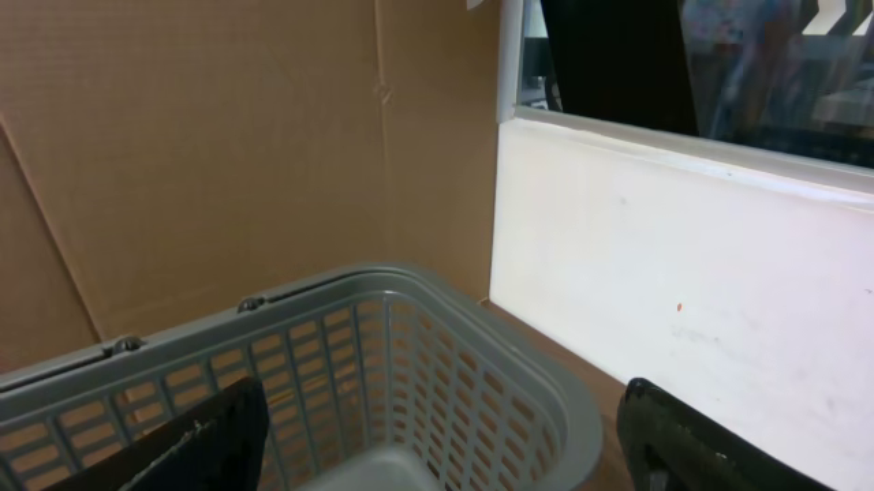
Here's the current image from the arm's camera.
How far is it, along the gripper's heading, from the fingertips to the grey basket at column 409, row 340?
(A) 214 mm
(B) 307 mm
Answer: B
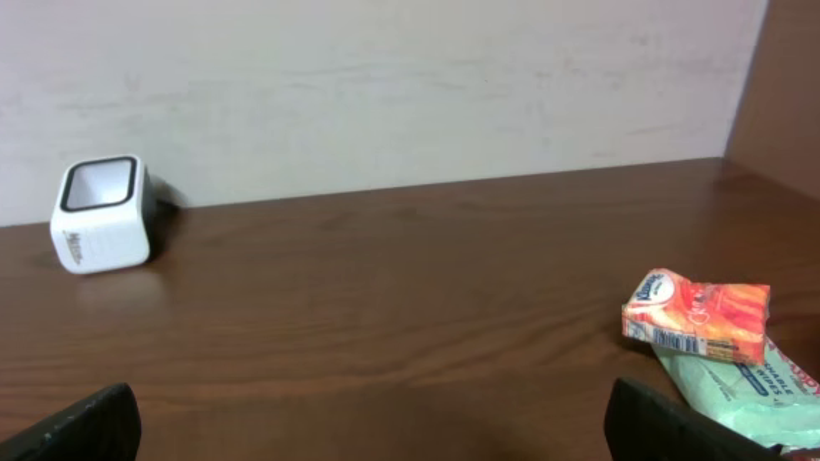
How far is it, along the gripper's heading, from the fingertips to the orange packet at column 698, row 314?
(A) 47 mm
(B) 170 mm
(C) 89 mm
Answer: B
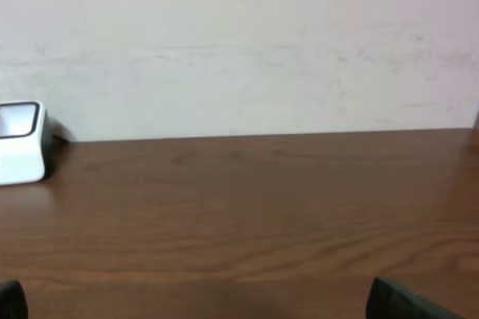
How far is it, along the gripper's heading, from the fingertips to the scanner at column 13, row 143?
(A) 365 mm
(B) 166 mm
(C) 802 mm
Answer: A
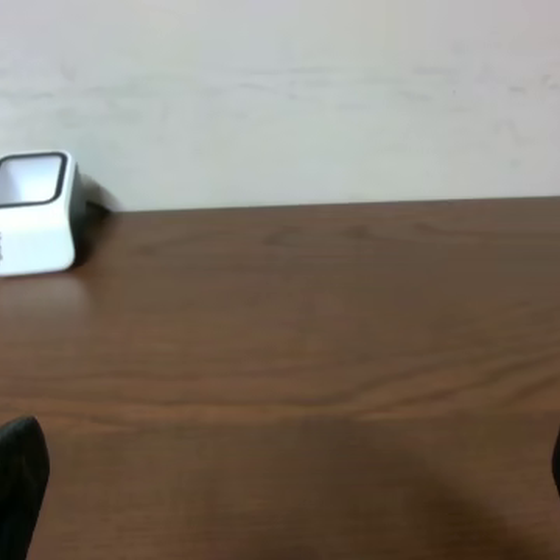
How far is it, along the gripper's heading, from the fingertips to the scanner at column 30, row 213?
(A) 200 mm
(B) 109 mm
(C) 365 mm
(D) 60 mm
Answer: C
